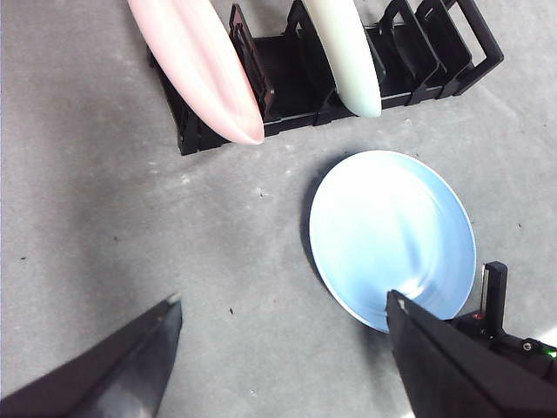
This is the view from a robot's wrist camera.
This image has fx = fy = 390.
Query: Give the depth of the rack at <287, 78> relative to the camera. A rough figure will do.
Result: I'd estimate 46cm.
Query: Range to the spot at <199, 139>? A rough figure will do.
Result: Approximately 39cm.
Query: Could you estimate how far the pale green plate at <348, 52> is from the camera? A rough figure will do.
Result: Roughly 33cm.
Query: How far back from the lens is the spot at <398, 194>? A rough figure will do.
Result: I'd estimate 47cm.
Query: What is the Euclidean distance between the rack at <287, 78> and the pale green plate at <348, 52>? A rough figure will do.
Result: Close to 14cm.
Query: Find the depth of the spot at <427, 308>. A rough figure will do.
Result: Estimated at 43cm.
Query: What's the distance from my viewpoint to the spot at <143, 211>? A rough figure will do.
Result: 37cm, roughly.
